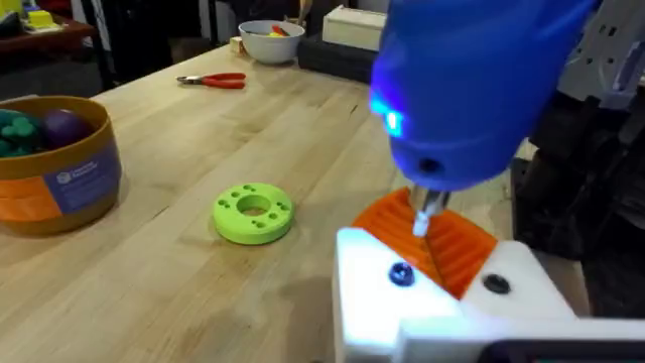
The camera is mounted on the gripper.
How far back from the lens is the bucket?
Answer:
About 34.2 centimetres.
Hey, how wide's the green disc?
Answer:
About 8.6 centimetres.
If I drew a straight line from the green disc located at column 254, row 206 to the bucket located at column 58, row 183, how long would it be?
Answer:
About 19.0 centimetres.
